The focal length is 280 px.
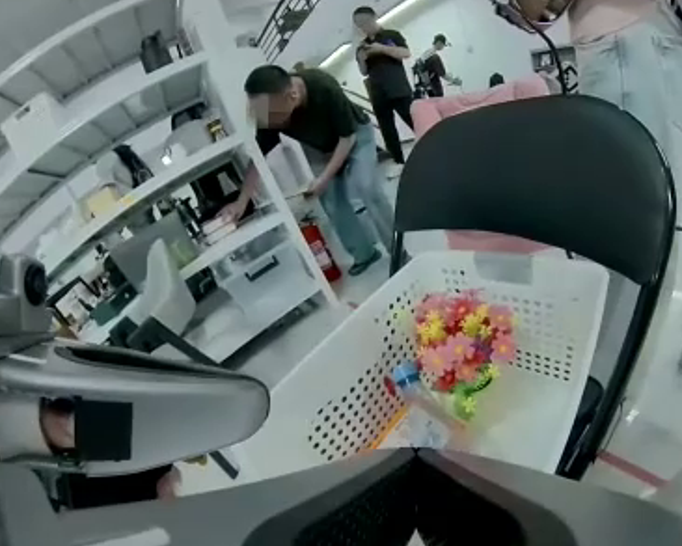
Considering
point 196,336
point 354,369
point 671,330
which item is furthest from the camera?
point 196,336

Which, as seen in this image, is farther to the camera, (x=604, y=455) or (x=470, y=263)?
(x=604, y=455)

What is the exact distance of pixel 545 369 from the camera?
31.5 centimetres

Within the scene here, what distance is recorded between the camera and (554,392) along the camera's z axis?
0.965 ft

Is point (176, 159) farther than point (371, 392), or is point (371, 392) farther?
point (176, 159)

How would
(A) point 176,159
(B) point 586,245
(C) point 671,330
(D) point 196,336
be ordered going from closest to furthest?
1. (B) point 586,245
2. (C) point 671,330
3. (A) point 176,159
4. (D) point 196,336

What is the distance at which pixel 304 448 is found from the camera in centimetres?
29.7

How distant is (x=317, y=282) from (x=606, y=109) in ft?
4.846

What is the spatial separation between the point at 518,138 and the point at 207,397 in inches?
15.75

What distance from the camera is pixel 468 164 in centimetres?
37.3

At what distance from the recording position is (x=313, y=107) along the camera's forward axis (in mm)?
1299

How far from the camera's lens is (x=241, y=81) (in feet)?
5.148

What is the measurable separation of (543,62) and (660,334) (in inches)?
146.87

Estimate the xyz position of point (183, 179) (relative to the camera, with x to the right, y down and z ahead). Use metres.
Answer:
(-0.839, -0.493, 1.462)

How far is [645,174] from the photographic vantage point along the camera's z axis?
6.45 inches

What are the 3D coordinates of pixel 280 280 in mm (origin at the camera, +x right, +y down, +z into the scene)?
(-312, 36, 1486)

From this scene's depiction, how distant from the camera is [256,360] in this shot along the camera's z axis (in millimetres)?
1562

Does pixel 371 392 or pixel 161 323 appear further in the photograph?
pixel 161 323

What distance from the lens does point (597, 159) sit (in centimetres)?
21.0

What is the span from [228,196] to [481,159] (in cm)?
193.6

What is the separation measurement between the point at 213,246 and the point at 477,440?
140.8 centimetres

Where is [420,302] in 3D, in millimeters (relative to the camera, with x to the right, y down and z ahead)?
(114, 43, 396)

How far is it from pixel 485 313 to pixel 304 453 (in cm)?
26.7
